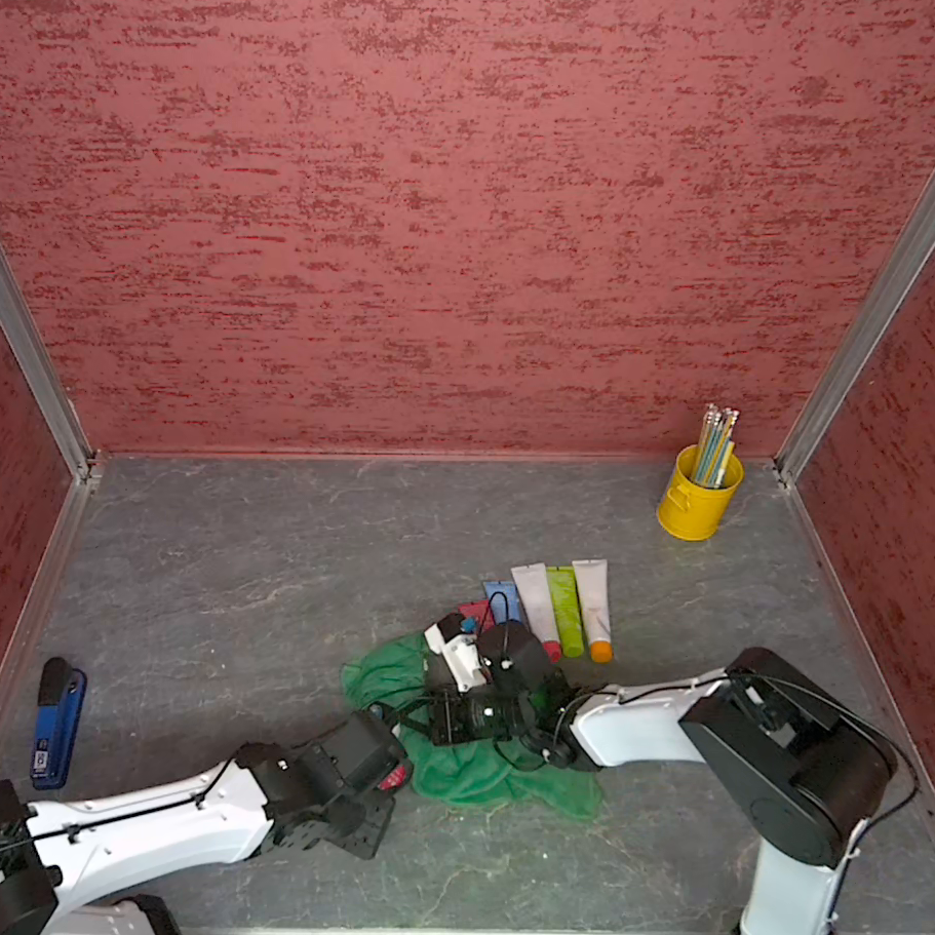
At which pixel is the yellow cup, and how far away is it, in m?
(690, 509), 1.081 m
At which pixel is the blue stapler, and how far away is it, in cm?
(63, 688), 93.8 cm
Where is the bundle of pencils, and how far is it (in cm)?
(716, 438), 105.9 cm
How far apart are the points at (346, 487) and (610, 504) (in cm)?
42.2
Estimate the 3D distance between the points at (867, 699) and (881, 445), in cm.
35.3
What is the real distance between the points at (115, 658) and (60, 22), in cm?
74.0
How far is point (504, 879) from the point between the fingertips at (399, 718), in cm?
21.4
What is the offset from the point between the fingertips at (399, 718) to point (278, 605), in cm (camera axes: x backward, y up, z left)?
-13.9, 12.6, 17.3
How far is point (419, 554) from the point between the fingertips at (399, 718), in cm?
28.4
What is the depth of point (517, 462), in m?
1.244
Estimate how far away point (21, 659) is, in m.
1.042
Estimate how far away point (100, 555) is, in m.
1.107
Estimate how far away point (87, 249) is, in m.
0.981
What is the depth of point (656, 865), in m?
0.838
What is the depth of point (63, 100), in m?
0.838
